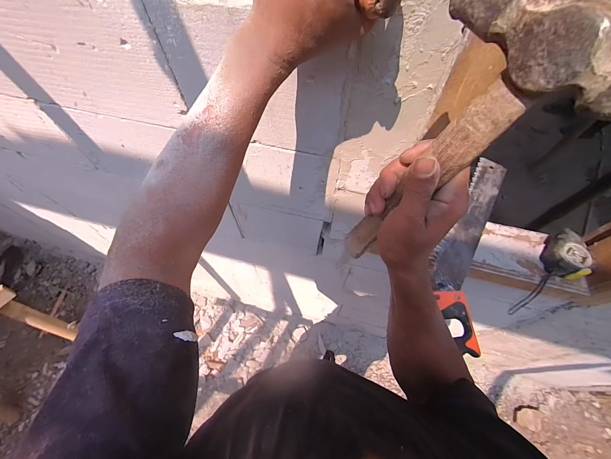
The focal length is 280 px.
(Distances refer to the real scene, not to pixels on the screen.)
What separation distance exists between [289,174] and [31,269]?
1.911 metres

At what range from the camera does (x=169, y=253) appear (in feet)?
0.858

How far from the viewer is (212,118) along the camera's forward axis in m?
0.243

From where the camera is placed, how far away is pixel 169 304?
0.777 ft

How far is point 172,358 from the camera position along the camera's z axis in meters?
0.219

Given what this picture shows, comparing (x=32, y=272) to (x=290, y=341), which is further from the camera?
(x=32, y=272)

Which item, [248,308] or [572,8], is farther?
[248,308]

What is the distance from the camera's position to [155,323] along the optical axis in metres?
0.220

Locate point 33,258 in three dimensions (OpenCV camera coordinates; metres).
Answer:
(-1.586, 0.170, 1.581)

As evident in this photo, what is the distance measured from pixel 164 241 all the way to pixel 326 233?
469 millimetres

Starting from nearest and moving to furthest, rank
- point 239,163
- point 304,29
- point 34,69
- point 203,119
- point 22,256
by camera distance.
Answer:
point 304,29 < point 203,119 < point 239,163 < point 34,69 < point 22,256

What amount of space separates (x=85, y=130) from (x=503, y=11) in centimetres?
69.3

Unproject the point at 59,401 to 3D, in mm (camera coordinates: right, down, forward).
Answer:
(-159, 111, 176)

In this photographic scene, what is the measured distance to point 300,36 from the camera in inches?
8.61

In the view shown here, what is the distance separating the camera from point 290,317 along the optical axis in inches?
56.62

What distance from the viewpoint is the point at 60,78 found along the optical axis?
450 mm

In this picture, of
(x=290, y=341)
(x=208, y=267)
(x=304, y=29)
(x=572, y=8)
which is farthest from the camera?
(x=290, y=341)

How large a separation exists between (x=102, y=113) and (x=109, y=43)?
173mm

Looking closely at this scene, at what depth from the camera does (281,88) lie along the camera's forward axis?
365mm

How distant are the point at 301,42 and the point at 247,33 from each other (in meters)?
0.047

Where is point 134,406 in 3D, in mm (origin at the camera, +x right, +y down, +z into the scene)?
(-114, 118, 183)

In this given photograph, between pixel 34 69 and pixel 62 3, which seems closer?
pixel 62 3

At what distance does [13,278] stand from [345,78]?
210.5cm
